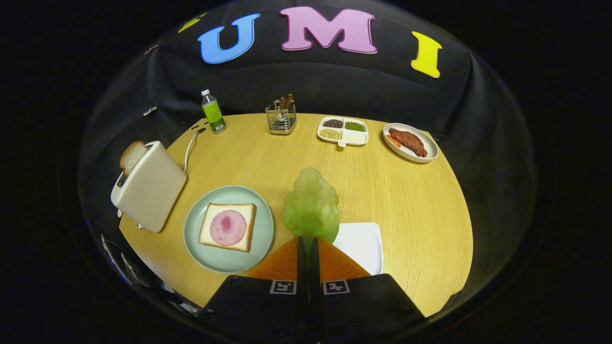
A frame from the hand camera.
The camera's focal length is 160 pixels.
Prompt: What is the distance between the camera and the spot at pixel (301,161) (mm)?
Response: 396 millimeters

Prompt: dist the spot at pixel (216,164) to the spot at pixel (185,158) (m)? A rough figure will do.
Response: 0.15 meters

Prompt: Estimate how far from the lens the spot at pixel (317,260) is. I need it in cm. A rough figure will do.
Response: 10 centimeters

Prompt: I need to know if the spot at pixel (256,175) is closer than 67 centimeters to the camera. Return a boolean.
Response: True

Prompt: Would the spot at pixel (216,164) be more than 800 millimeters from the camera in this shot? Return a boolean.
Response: False

